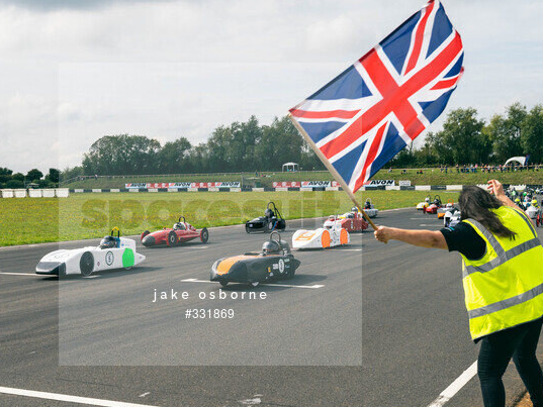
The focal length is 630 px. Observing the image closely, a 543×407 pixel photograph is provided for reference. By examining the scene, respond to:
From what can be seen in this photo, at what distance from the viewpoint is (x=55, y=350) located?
7941 millimetres

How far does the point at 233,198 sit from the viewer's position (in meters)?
61.6

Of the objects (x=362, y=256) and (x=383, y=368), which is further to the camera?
(x=362, y=256)

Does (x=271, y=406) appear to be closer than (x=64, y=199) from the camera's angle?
Yes

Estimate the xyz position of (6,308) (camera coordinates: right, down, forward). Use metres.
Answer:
(-4.68, 1.86, 10.69)

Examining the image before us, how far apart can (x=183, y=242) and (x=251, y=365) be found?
48.8 feet

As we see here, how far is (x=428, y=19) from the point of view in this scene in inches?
243

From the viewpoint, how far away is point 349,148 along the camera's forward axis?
6095 mm

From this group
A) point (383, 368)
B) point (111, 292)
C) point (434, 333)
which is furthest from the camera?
point (111, 292)

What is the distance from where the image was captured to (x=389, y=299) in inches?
456

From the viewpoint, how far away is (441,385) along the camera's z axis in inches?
262

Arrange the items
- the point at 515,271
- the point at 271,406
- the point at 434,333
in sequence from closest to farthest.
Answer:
1. the point at 515,271
2. the point at 271,406
3. the point at 434,333

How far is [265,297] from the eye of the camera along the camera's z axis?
11829 mm

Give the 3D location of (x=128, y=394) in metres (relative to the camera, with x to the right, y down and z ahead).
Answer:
(-1.47, 1.97, 6.32)

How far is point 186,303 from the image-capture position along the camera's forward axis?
11.2m

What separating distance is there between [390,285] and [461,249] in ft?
28.2

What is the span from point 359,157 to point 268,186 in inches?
2823

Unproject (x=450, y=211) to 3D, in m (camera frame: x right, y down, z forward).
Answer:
(7.29, 0.34, 26.61)

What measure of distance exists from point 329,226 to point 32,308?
39.4ft

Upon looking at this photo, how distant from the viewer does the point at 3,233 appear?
90.7 ft

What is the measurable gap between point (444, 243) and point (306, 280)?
9.15m

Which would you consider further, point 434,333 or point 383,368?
point 434,333

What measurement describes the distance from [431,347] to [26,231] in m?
24.8
